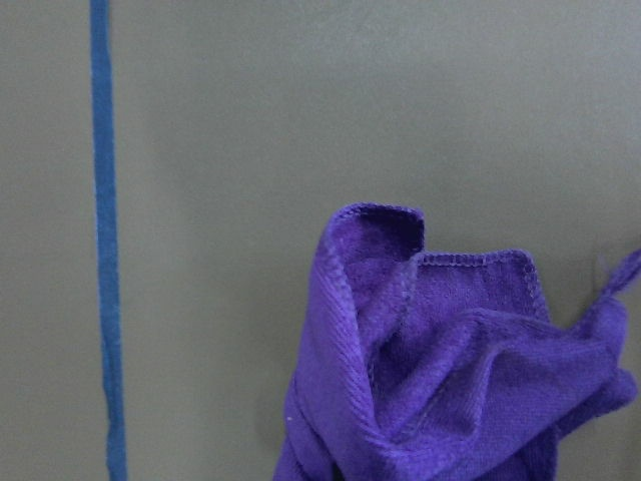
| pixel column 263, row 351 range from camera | 0.209 m. |
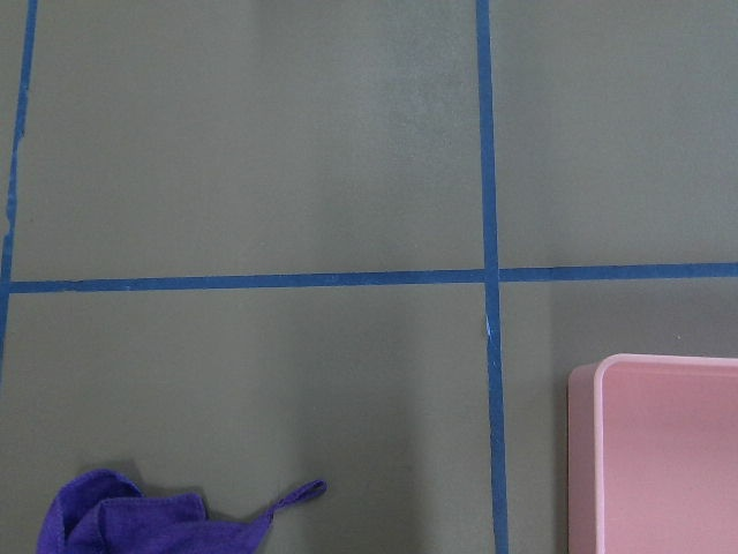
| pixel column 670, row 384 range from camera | 0.369 m. |
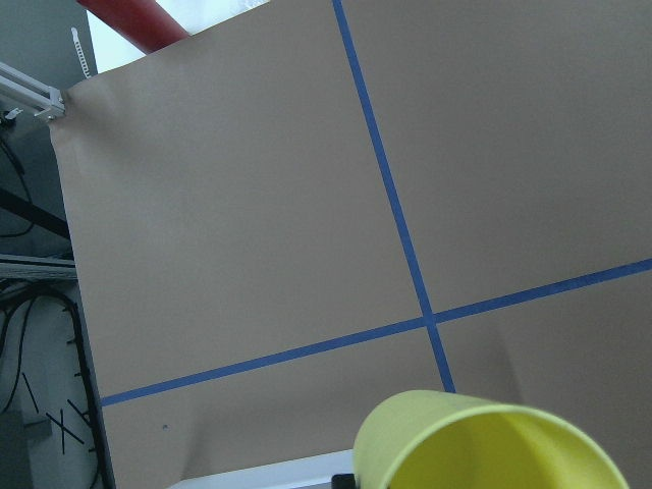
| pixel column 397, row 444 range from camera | 0.164 m. |
